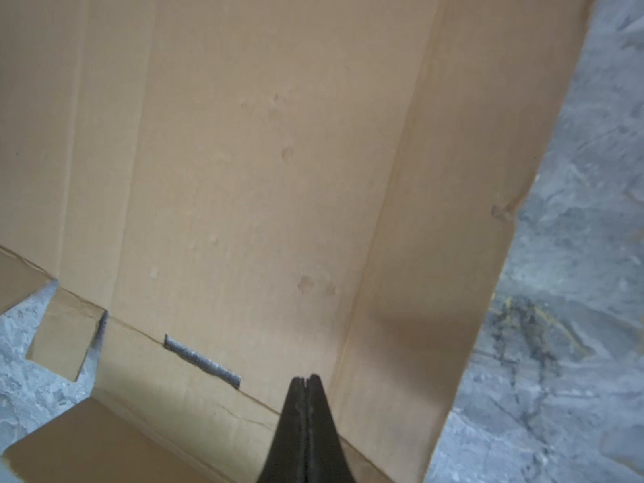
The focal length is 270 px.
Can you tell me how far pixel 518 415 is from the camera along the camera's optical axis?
12.0cm

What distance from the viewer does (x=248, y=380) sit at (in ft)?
0.489

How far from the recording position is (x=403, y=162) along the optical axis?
0.392 ft

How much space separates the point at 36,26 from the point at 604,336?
0.357m

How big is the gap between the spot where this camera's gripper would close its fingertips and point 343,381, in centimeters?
4.8

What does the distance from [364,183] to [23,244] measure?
10.17 inches

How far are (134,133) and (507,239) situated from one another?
0.659 feet

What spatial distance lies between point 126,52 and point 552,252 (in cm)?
23.9

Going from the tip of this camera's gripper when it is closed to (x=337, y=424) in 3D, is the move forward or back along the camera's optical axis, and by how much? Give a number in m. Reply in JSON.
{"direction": "forward", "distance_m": 0.044}

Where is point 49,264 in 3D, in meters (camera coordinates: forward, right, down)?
(0.185, -0.200, 0.016)

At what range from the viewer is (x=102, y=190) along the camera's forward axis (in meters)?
0.164

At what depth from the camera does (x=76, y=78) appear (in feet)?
0.538

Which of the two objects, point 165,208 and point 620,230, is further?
point 165,208

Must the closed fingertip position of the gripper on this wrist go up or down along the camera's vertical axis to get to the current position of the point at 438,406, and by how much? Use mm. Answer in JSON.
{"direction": "down", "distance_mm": 21}

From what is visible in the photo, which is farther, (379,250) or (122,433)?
(122,433)

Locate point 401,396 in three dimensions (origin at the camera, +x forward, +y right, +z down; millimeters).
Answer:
(130, 36, 68)

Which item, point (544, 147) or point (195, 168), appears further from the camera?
point (195, 168)

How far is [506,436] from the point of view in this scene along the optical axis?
122 millimetres

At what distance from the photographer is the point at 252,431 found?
5.97 inches

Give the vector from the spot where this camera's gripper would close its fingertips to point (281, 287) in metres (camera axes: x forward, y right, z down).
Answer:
(0.044, -0.014, -0.027)

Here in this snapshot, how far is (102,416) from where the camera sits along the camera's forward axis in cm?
16.6

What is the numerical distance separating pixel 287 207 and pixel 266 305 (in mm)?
50

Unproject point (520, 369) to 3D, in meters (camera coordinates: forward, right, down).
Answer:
(0.119, 0.082, 0.049)

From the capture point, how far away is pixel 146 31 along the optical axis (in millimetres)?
148

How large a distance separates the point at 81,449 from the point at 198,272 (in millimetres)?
115
